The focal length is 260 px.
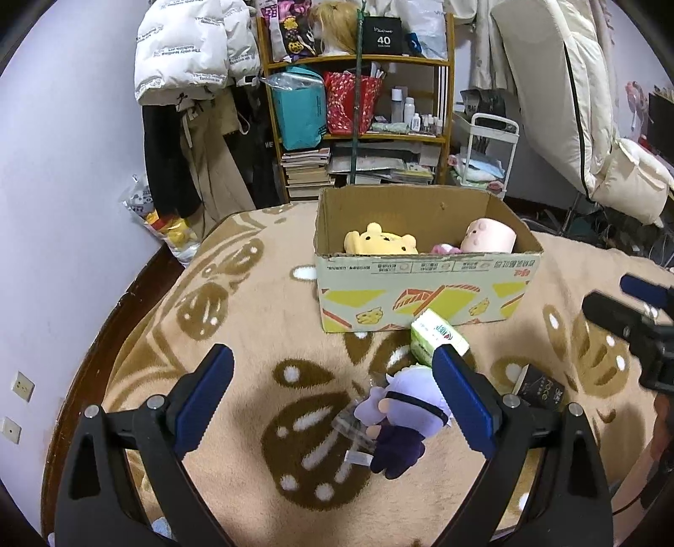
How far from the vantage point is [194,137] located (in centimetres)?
74.8

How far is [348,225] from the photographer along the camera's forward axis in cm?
34.7

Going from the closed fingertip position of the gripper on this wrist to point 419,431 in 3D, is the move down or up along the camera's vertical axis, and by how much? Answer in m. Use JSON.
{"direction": "down", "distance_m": 0.095}

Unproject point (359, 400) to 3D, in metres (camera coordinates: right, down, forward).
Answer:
(0.025, 0.124, 0.233)

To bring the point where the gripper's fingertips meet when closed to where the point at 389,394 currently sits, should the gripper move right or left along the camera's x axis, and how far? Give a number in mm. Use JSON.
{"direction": "right", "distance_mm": 48}

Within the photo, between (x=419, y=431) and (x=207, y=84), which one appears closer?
(x=419, y=431)

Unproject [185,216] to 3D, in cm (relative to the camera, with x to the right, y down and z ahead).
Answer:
(-58.5, -22.9, 88.8)

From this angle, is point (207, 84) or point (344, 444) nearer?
point (344, 444)

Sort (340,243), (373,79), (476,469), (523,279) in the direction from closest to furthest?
(476,469) < (523,279) < (340,243) < (373,79)

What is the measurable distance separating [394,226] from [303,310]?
0.167 metres

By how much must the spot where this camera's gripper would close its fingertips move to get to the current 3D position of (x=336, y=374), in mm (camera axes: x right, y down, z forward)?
(4, 67, 121)

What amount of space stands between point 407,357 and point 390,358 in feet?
0.064

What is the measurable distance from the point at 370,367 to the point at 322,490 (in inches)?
5.47

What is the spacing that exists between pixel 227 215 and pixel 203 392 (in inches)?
43.15

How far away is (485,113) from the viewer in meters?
0.631

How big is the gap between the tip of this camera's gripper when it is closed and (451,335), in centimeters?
12.4

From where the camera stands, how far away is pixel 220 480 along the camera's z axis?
17.2cm

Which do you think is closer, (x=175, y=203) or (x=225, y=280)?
(x=225, y=280)

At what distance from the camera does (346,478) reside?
0.595 ft

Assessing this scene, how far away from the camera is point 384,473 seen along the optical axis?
0.182 meters

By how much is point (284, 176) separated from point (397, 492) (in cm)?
108.2

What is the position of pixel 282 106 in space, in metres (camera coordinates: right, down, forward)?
(-0.179, -0.595, 0.766)

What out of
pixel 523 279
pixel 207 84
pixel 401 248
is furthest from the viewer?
pixel 207 84

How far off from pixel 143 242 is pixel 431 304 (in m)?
1.186

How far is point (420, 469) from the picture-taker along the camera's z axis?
17.9 centimetres

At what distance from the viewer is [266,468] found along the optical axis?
18.5 cm

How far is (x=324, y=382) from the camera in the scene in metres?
0.246
